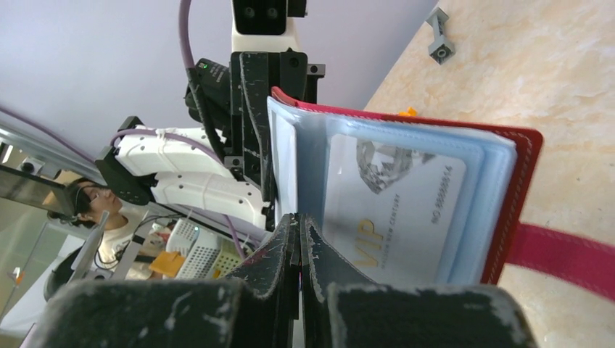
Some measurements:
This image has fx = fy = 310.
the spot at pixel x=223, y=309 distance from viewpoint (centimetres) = 3.1
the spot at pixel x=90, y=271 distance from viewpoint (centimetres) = 71.2
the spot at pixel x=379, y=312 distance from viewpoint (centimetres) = 3.1
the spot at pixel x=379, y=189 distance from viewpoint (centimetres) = 13.0
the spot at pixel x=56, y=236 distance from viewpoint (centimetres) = 310.3
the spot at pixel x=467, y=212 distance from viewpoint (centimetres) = 11.9
